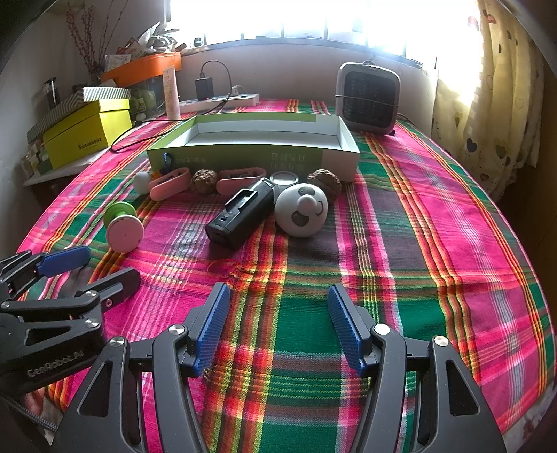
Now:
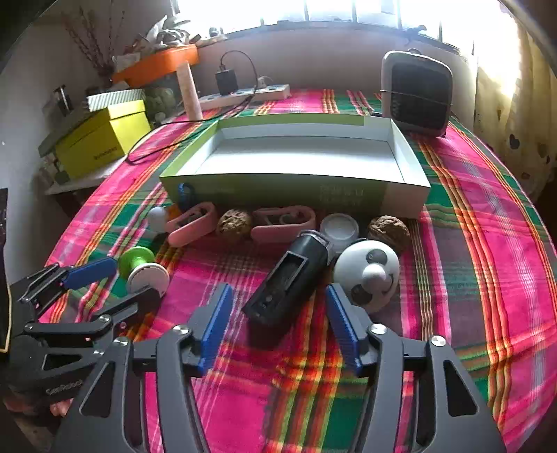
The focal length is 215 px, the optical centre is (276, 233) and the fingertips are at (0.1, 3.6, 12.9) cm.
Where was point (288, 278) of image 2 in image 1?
[242, 203]
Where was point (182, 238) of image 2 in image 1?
[161, 192]
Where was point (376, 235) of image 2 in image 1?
[311, 182]
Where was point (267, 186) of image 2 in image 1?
[231, 154]
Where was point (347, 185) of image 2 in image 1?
[292, 152]
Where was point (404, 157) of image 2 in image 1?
[345, 141]
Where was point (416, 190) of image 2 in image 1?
[348, 155]
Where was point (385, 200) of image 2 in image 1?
[322, 164]
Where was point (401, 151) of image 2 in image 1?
[343, 138]
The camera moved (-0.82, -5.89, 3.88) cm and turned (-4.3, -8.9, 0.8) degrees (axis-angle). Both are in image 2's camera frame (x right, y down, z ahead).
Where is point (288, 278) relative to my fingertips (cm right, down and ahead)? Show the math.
Same point in image 1: (242, 203)
Lens distortion: small
With the camera's turn undone = (242, 203) rotated by (4.3, 8.9, -0.8) degrees = (275, 187)
Disparity in y = 187 - 278 = -91 px
Pixels from centre = 187 - 233 = -46 px
Depth = (focal length * move down - pixels from centre * move ahead) / disparity = (215 * (-5.89) - (-46) * 3.88) / (-91) = (-1266.35 - (-178.48)) / (-91) = -1087.87 / (-91) = 12.0 cm
Right of the camera = (x - centre x) * depth / focal length = (288 - 276) * 12.0 / 215 = 0.7 cm
Down from the camera = (y - centre y) * depth / focal length = (278 - 233) * 12.0 / 215 = 2.5 cm
From the fingertips = (right, down, depth) - fingertips = (0.7, 2.5, 12.0) - (0.1, 3.6, 12.9) = (0.6, -1.1, -0.9) cm
Between the fingers? maybe
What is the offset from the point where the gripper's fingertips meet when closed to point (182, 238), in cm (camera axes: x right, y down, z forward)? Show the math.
Same point in image 1: (161, 192)
Lens distortion: too large to triangulate
Depth by eye: about 16.4 cm
Right of the camera: about -7.7 cm
Down from the camera: about 0.4 cm
From the fingertips = (right, down, depth) - fingertips = (-7.7, 0.4, 16.4) - (0.1, 3.6, 12.9) = (-7.8, -3.2, 3.5) cm
Between the fingers? no
